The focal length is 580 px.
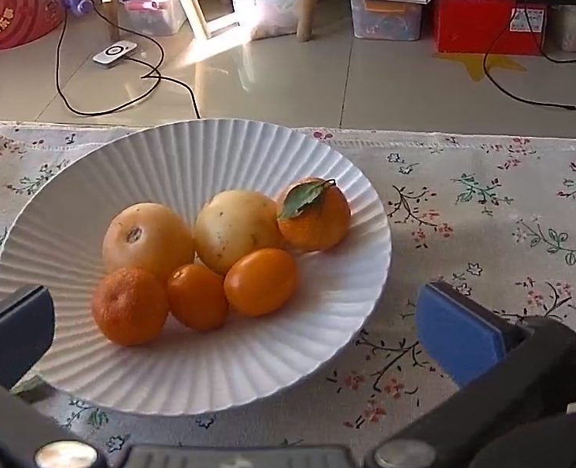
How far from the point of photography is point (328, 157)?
0.34 m

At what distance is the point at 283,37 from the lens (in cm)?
118.8

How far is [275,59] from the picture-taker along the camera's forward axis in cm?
112.5

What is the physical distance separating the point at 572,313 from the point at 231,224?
0.641ft

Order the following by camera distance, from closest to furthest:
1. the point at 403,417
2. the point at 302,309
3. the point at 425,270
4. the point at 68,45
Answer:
the point at 403,417
the point at 302,309
the point at 425,270
the point at 68,45

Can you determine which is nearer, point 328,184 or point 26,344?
point 26,344

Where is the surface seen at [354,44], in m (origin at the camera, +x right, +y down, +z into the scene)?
(0.143, -0.387, 1.140)

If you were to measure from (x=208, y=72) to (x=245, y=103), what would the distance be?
0.14m

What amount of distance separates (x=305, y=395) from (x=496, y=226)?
0.16m

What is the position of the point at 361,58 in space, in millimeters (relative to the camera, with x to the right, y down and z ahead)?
(151, -345, 1101)

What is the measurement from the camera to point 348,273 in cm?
28.6

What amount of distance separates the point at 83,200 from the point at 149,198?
0.04 metres

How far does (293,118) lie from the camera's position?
3.237 ft

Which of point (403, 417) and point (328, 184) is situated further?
point (328, 184)

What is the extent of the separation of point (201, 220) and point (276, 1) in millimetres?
948

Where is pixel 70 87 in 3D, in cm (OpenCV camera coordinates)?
(-45.1, -29.9, 110.7)

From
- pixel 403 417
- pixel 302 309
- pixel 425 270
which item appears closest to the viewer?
pixel 403 417

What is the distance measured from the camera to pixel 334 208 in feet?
0.95

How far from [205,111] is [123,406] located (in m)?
0.85

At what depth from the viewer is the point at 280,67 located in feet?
3.62

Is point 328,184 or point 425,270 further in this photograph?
point 425,270

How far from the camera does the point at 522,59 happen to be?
1058 mm

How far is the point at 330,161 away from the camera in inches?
13.25
